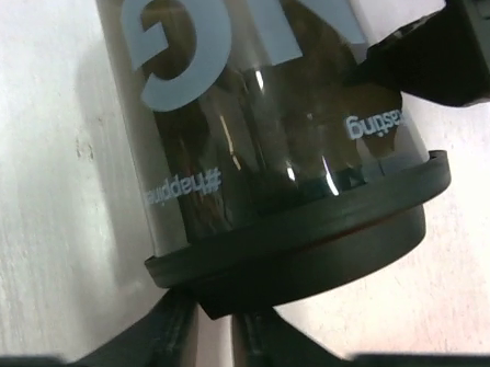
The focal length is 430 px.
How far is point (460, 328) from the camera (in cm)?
20.4
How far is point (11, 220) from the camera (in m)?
0.150
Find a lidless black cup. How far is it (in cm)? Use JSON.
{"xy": [288, 175], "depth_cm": 10.0}
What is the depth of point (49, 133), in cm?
15.6
